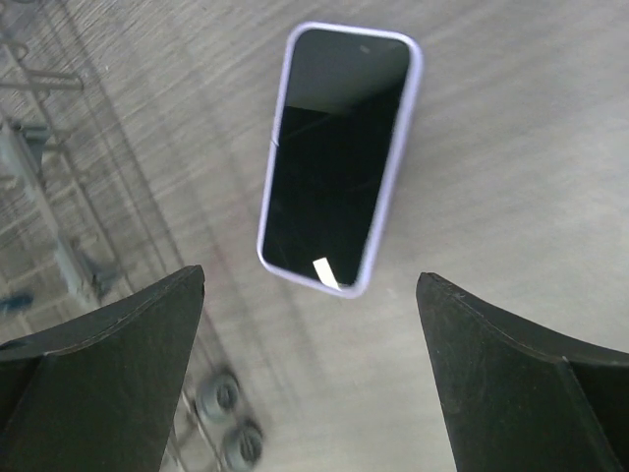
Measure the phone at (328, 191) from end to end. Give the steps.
Real size: about 15.5 cm
Edge pixels: (311, 286), (360, 27)
Apparent size = sqrt((360 - 311)^2 + (286 - 27)^2) = 264 px
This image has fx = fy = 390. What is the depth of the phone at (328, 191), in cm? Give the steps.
Depth = focal length * real size / apparent size = 390 * 15.5 / 264 = 22.9 cm
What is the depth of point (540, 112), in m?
0.194
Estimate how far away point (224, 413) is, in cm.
28.4
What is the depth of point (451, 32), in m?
0.199
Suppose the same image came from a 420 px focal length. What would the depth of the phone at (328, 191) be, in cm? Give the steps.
Depth = focal length * real size / apparent size = 420 * 15.5 / 264 = 24.7 cm
